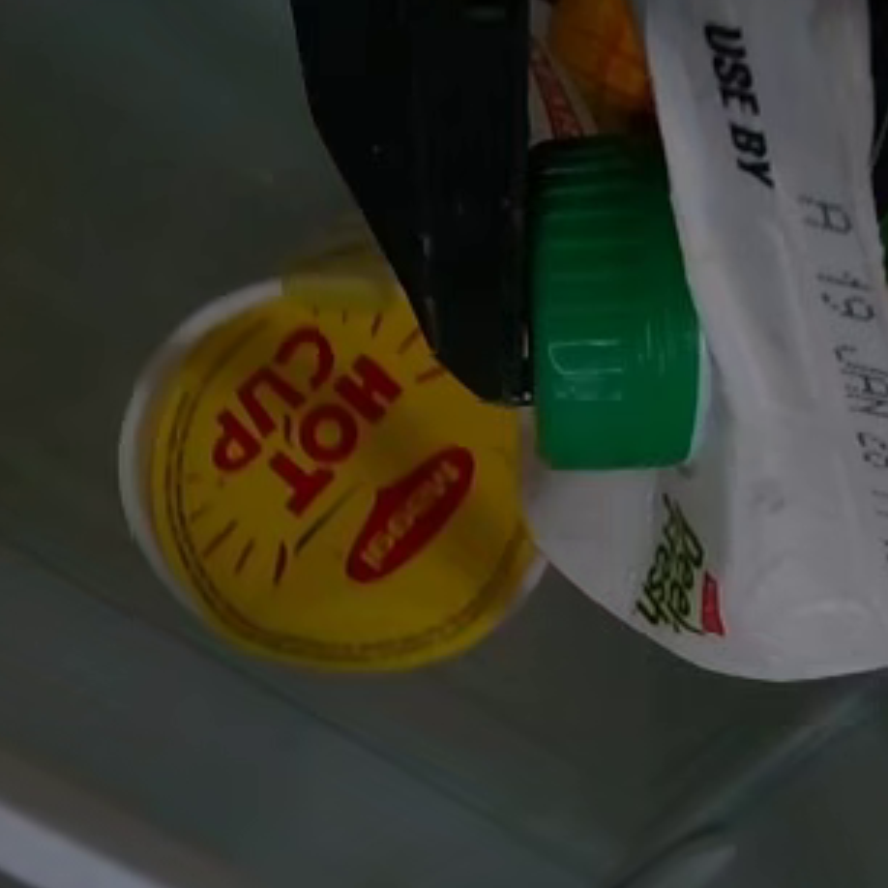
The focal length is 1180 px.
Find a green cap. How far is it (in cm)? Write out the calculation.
Location: (613, 338)
Opposite edges: (619, 134), (619, 468)
Size in pixels = 468 − 134 = 334 px
Real size ≈ 2.4 cm
Depth = focal length × real size / size in pixels = 1180 × 2.4 / 334 = 8.5 cm
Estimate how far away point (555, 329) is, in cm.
8.2
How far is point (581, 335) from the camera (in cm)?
8.1
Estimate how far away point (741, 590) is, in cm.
8.7
